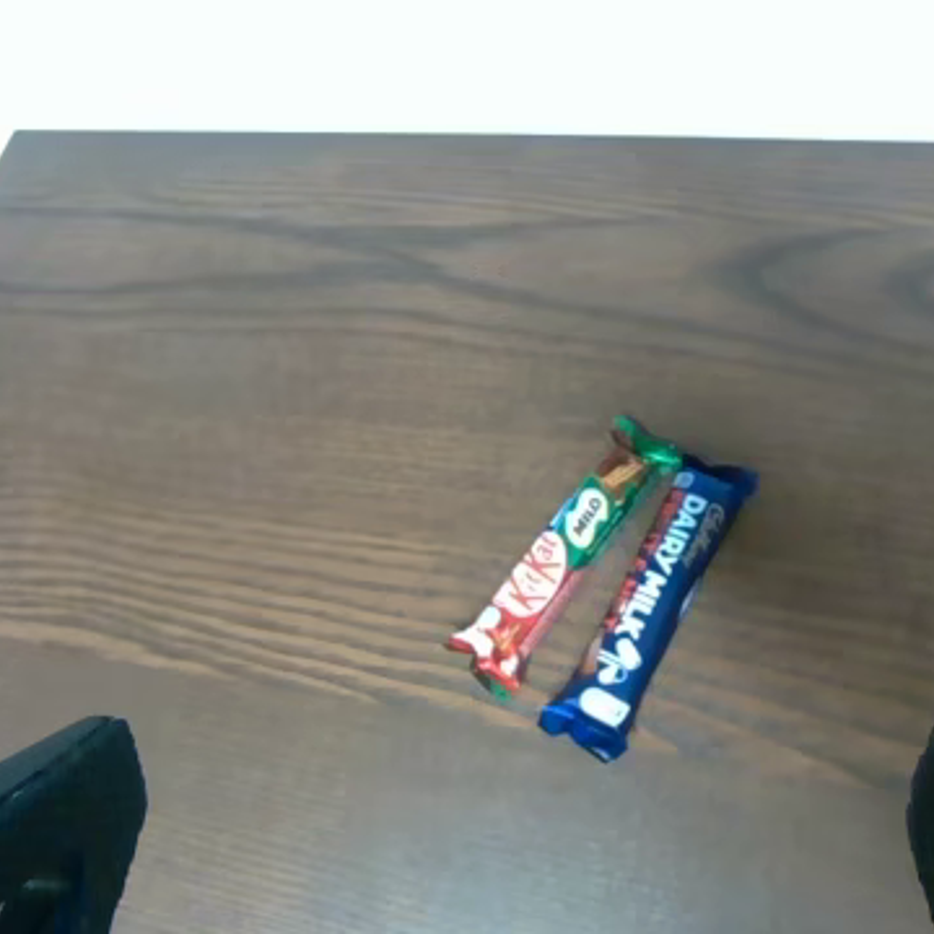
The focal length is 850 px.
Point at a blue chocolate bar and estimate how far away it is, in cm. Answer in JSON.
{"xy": [590, 712], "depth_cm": 35.3}
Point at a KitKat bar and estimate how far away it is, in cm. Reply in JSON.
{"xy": [502, 636], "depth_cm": 37.4}
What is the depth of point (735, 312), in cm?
44.7
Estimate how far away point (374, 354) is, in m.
0.472
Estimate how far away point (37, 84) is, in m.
0.587
